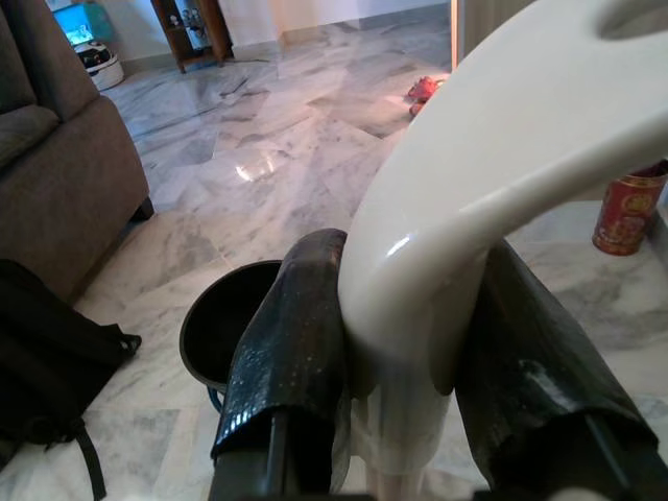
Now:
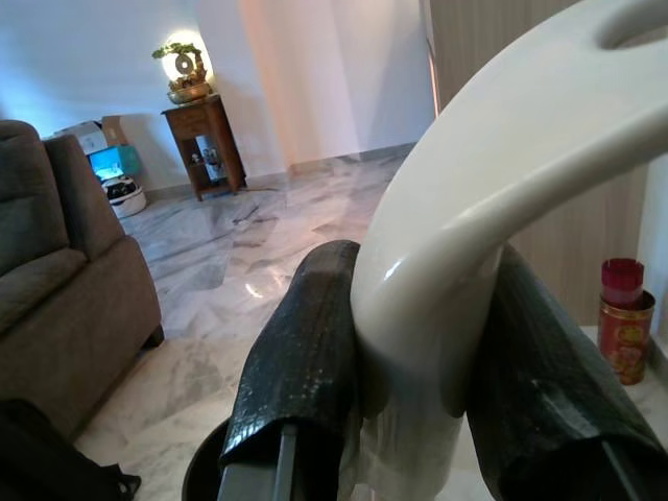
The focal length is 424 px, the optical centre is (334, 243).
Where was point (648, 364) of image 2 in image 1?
[647, 236]
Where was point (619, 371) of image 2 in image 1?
[617, 241]
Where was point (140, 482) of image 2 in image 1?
[140, 341]
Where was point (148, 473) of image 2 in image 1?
[148, 333]
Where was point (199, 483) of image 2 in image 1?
[196, 335]
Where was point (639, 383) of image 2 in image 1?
[634, 253]
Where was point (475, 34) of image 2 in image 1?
out of view
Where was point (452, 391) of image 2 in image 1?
on the gripper
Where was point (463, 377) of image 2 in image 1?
on the gripper
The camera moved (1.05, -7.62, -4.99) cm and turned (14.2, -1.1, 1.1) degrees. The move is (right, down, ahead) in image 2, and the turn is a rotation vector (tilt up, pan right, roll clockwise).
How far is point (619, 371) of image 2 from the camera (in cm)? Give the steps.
In image 1: (617, 241)
Lens distortion: small
Corrected for the turn = (617, 241) rotated by (-14.2, 1.1, -1.1) degrees = (638, 343)
Parallax in y = 343 − 371 = -28 px
Pixels from centre = 343 − 243 = 100 px
Depth = (focal length × move down − pixels from centre × move ahead) / parallax = (424 × (-7.62) − 100 × (-4.99)) / (-28) = (-3230.88 − (-499)) / (-28) = -2731.88 / (-28) = 97.6 cm
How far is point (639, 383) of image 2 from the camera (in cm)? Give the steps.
In image 1: (634, 253)
Lens distortion: small
Corrected for the turn = (634, 253) rotated by (-14.2, 1.1, -1.1) degrees = (659, 356)
Parallax in y = 356 − 383 = -27 px
Pixels from centre = 356 − 243 = 113 px
Depth = (focal length × move down − pixels from centre × move ahead) / parallax = (424 × (-7.62) − 113 × (-4.99)) / (-27) = (-3230.88 − (-563.87)) / (-27) = -2667.01 / (-27) = 98.8 cm
